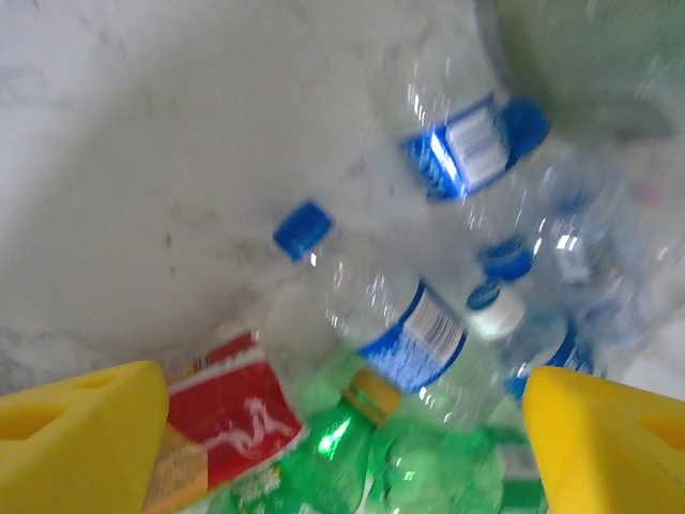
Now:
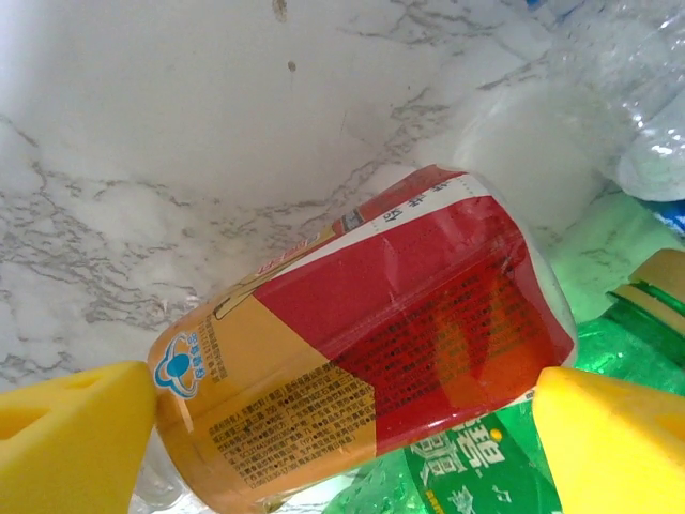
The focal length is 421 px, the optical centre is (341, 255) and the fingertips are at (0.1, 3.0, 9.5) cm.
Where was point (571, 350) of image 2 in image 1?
[299, 430]
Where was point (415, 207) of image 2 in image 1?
[233, 361]
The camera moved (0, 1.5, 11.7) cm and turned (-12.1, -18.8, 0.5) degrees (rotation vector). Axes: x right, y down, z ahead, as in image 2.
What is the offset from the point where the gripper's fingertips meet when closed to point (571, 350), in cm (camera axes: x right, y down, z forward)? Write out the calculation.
Same point in image 1: (299, 430)
Lens distortion: small
With the camera's turn undone = (299, 430) rotated by (12.1, 18.8, -0.5) degrees = (439, 334)
Parallax in x = 439 − 571 = -132 px
Pixels from centre = 439 − 341 = 98 px
Depth = (focal length × move right − pixels from centre × move ahead) ÷ parallax = (421 × 0 − 98 × 11.7) ÷ (-132) = (0 − 1146.6) ÷ (-132) = -1146.6 ÷ (-132) = 8.7 cm
Right of the camera = (x − centre x) × depth ÷ focal length = (571 − 341) × 8.7 ÷ 421 = 4.8 cm
Down from the camera = (y − centre y) × depth ÷ focal length = (350 − 255) × 8.7 ÷ 421 = 2.0 cm
Offset = (right, down, depth) − fingertips = (4.8, 2.0, 8.7) − (0.1, 3.0, 9.5) = (4.7, -1.0, -0.8) cm
Would the fingertips close on that exact spot? maybe
